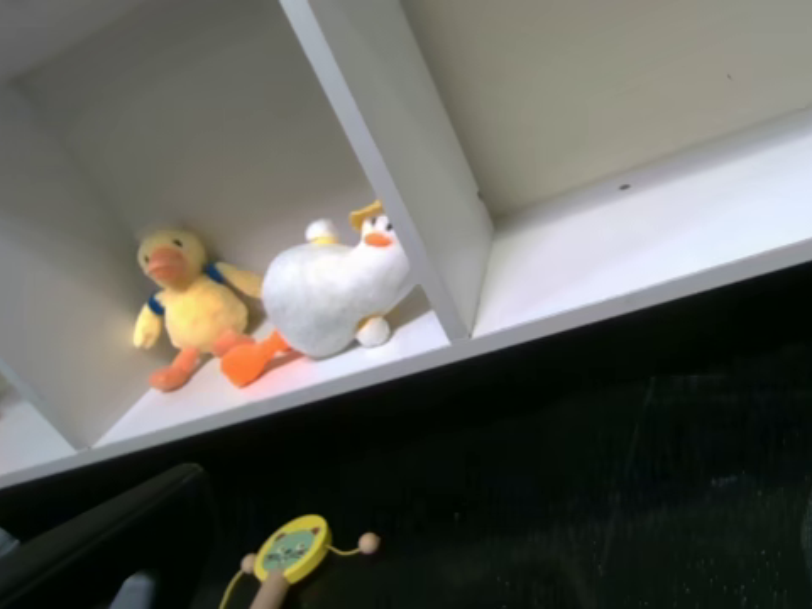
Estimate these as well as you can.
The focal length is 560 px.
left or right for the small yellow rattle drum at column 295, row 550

From what I can see, left.

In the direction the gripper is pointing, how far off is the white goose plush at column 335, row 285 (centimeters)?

The white goose plush at column 335, row 285 is 23.9 cm ahead.

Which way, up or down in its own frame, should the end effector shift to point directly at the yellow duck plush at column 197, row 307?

It's down in the gripper's frame.

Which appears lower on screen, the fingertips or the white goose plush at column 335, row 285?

In the picture, the fingertips appear lower than the white goose plush at column 335, row 285.

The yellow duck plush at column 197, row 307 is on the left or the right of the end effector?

That's left.

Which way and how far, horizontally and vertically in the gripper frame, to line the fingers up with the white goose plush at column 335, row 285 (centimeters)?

Move 9.3 cm left and 7.3 cm down.

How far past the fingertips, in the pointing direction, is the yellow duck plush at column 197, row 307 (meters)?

Around 0.321 m forward.

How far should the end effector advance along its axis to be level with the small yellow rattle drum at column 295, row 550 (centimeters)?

15.7 cm or so.

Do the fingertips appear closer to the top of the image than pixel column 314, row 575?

Yes.

